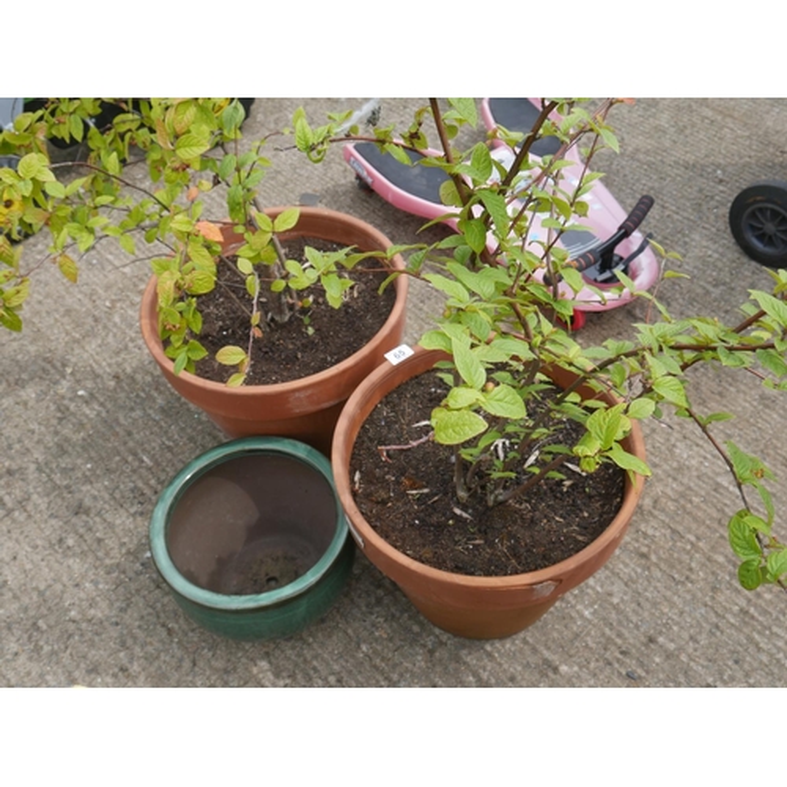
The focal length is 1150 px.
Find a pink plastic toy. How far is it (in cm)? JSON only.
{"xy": [581, 244], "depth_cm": 196.5}
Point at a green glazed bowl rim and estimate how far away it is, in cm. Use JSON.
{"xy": [200, 471], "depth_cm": 154.8}
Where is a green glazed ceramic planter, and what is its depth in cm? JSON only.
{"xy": [252, 539], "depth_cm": 164.7}
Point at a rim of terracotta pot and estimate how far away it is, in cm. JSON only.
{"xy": [399, 557], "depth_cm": 133.9}
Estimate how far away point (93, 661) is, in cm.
156.4
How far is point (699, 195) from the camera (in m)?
2.10
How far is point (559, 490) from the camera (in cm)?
143.6
